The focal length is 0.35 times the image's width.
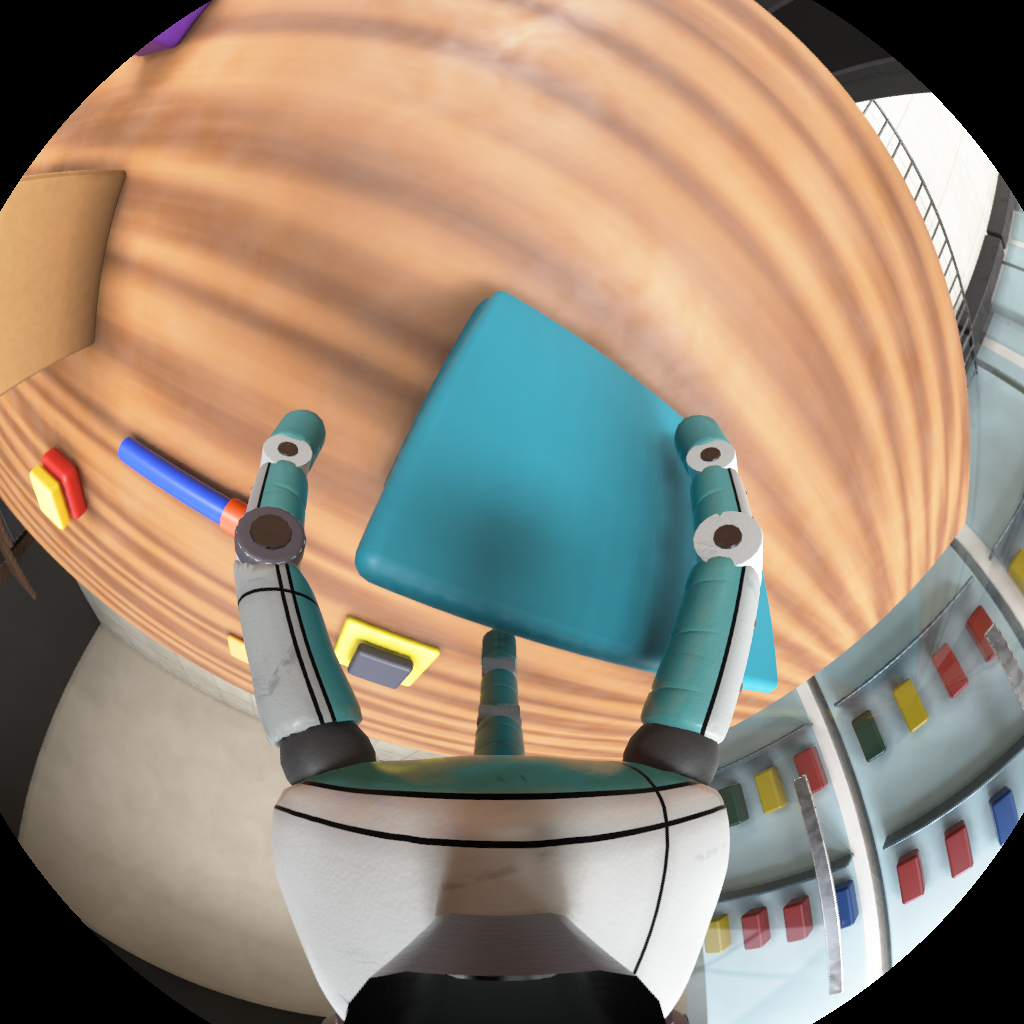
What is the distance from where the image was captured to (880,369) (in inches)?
5.15

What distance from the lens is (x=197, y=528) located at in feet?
0.638

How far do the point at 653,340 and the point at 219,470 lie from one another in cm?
25.0

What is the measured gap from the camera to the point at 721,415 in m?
0.159

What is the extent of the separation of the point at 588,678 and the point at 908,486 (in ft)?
1.230

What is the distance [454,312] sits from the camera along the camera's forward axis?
0.131 meters

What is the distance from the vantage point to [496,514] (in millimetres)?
60

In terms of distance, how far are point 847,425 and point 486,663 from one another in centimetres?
26.1

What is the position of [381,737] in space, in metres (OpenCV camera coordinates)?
(-0.194, 0.336, 0.435)

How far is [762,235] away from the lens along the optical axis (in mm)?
101

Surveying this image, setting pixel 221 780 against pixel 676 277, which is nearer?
pixel 676 277

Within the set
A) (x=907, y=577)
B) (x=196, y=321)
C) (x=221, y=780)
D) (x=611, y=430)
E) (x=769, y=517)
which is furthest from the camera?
(x=221, y=780)

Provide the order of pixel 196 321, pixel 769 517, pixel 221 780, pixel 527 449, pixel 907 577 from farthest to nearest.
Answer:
pixel 221 780 → pixel 907 577 → pixel 769 517 → pixel 196 321 → pixel 527 449

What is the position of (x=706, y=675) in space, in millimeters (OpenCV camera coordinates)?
(30, 25, 46)

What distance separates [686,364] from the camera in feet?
0.472

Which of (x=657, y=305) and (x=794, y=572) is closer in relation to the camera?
(x=657, y=305)

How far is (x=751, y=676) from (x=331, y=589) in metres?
0.249

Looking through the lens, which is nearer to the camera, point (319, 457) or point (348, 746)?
point (348, 746)

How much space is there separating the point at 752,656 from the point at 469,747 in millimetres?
494

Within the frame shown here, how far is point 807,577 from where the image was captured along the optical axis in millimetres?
245

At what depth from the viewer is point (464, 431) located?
0.065 metres

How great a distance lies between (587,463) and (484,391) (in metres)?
0.028

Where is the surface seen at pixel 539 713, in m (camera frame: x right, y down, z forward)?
(0.031, 0.230, 0.364)
